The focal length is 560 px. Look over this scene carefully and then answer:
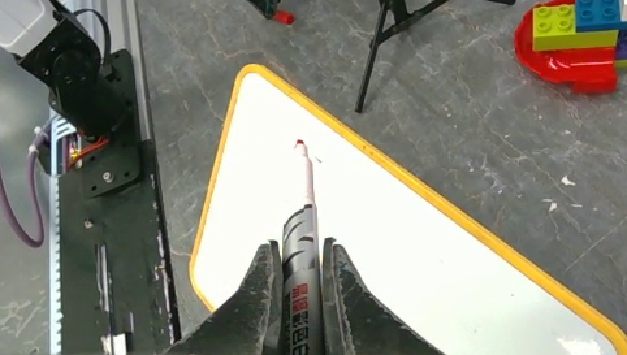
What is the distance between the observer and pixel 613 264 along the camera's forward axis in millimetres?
409

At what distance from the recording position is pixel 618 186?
435 millimetres

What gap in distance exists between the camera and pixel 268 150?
38.6 centimetres

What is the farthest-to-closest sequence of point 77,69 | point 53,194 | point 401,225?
1. point 53,194
2. point 77,69
3. point 401,225

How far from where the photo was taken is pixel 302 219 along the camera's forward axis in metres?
0.15

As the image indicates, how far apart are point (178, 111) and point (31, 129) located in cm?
20.7

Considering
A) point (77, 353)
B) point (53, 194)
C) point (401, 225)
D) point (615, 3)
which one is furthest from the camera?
point (53, 194)

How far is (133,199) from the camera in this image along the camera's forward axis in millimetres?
580

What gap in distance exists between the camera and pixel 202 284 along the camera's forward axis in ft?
1.52

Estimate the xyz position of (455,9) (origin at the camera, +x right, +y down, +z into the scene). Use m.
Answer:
(0.143, -0.169, 0.569)

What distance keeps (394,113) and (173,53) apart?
0.29 meters

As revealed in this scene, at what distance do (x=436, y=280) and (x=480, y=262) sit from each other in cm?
3.0

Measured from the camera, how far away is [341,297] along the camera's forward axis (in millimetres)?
101

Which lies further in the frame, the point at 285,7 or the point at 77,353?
the point at 285,7

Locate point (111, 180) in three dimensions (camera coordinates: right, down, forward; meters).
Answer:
(-0.213, 0.003, 0.590)

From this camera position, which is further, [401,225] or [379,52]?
[379,52]

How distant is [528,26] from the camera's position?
499 mm

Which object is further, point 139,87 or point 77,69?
point 139,87

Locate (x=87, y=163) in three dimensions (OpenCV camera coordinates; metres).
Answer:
(-0.248, -0.015, 0.615)

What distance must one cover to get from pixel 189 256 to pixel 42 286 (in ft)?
0.54

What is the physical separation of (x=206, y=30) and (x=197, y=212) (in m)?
0.24

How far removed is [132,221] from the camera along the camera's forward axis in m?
0.57

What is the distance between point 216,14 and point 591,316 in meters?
0.56
